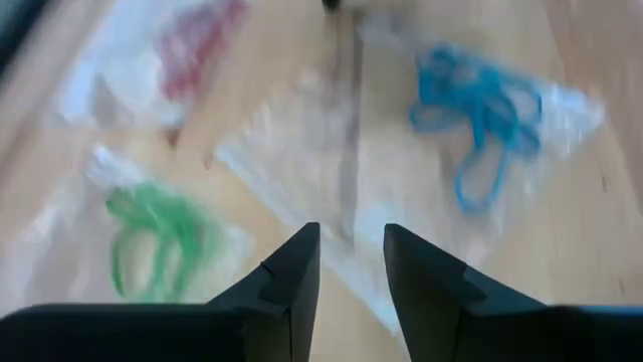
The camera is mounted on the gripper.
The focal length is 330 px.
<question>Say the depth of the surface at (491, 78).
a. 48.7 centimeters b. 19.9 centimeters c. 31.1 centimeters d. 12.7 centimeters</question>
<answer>b</answer>
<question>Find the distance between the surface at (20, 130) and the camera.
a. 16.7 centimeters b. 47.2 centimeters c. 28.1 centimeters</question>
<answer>c</answer>
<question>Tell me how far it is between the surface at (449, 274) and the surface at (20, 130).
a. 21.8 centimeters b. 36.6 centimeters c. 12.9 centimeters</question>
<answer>b</answer>
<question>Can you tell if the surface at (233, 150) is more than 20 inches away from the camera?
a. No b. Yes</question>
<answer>a</answer>
